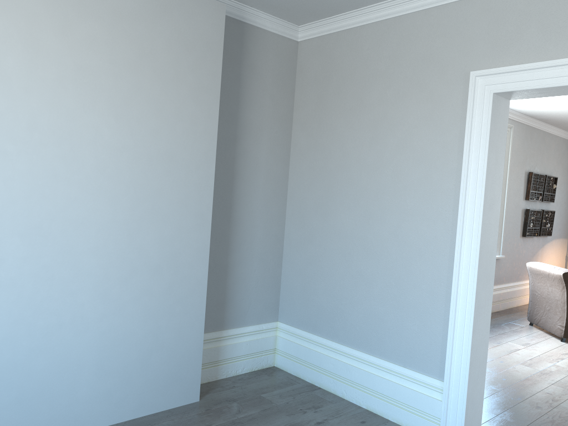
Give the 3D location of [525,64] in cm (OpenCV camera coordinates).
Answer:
(129, -78, 263)

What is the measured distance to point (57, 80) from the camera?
2522 mm

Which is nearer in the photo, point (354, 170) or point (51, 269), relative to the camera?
point (51, 269)

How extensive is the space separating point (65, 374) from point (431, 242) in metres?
2.24

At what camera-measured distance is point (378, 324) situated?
3.33 metres

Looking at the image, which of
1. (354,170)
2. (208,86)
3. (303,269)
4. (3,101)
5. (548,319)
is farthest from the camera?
(548,319)

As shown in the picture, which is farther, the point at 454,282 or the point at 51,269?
the point at 454,282

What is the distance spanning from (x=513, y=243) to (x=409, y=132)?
15.5 ft

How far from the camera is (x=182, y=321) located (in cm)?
313

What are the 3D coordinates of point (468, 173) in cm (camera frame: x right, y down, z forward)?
(107, -21, 286)

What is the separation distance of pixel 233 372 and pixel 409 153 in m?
2.08

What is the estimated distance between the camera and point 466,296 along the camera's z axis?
2.86 meters

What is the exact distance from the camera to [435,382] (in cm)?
299

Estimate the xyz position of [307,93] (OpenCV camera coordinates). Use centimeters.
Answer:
(18, -92, 391)

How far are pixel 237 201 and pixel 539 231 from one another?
5.83 meters

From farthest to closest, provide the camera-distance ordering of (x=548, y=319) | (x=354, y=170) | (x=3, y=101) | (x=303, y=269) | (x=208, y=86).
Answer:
(x=548, y=319) > (x=303, y=269) > (x=354, y=170) > (x=208, y=86) > (x=3, y=101)

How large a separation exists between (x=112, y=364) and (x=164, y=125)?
1.43 metres

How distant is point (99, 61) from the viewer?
2659mm

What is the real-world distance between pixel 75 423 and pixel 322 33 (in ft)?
10.2

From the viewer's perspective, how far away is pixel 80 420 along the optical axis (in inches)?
108

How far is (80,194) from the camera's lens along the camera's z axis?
264 cm

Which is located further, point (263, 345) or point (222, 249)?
point (263, 345)

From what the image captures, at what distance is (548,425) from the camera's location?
3.28 m
